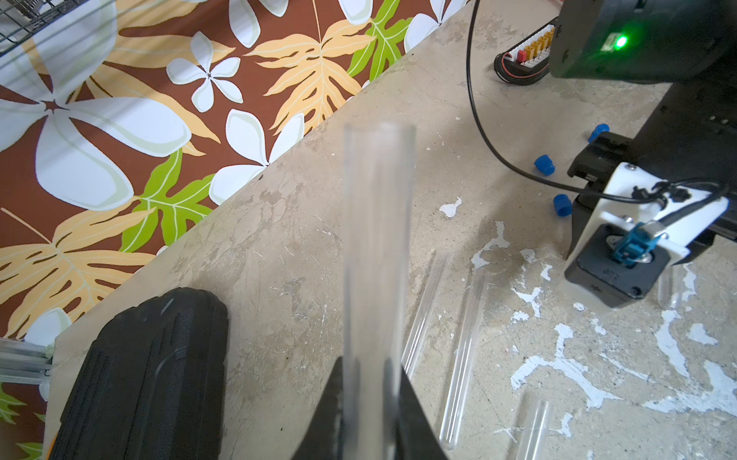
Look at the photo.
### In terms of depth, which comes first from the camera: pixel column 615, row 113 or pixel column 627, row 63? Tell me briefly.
Pixel column 627, row 63 is closest.

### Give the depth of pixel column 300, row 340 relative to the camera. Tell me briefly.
Pixel column 300, row 340 sits about 297 mm away.

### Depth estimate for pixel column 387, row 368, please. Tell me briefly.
78 mm, roughly.

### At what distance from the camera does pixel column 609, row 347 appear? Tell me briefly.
216 mm or so.

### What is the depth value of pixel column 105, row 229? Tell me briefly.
I'd estimate 400 mm.

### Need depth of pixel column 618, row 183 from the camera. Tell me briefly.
That's 168 mm.

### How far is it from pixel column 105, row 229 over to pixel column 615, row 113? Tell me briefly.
Close to 739 mm.

